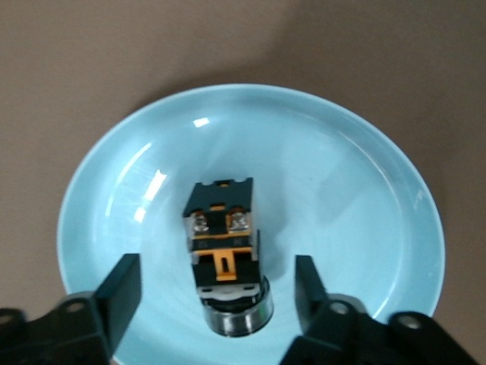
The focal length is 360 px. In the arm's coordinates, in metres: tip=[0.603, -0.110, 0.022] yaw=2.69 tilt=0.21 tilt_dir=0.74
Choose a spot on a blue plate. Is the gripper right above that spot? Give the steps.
Blue plate: pixel (358, 199)
Going straight down, the gripper lands at: (216, 282)
Error right in the image ≈ 0.066 m
Error up in the image ≈ 0.034 m
Image right, in the arm's axes = (cos(yaw), sin(yaw)) = (cos(2.69), sin(2.69)) = (-0.900, 0.436)
Image up, in the arm's axes = (-sin(yaw), cos(yaw)) = (-0.436, -0.900)
Move = error right · image right + error up · image up = 0.066 · (-0.900, 0.436) + 0.034 · (-0.436, -0.900) = (-0.074, -0.002) m
Target = tip + move = (0.603, -0.110) + (-0.074, -0.002) = (0.529, -0.112) m
Length of the move = √((-0.074)² + (-0.002)²) = 0.074 m
Lined up (within 0.02 m)? 0.074 ≥ 0.02, so no
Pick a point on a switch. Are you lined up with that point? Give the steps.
Switch: pixel (225, 259)
Going straight down, the gripper lands at: (216, 282)
Error right in the image ≈ 0.007 m
Error up in the image ≈ 0.021 m
Image right, in the arm's axes = (cos(yaw), sin(yaw)) = (cos(2.69), sin(2.69)) = (-0.900, 0.436)
Image up, in the arm's axes = (-sin(yaw), cos(yaw)) = (-0.436, -0.900)
Move = error right · image right + error up · image up = 0.007 · (-0.900, 0.436) + 0.021 · (-0.436, -0.900) = (-0.015, -0.016) m
Target = tip + move = (0.603, -0.110) + (-0.015, -0.016) = (0.588, -0.126) m
Length of the move = √((-0.015)² + (-0.016)²) = 0.022 m
Lined up (within 0.02 m)? 0.022 ≥ 0.02, so no
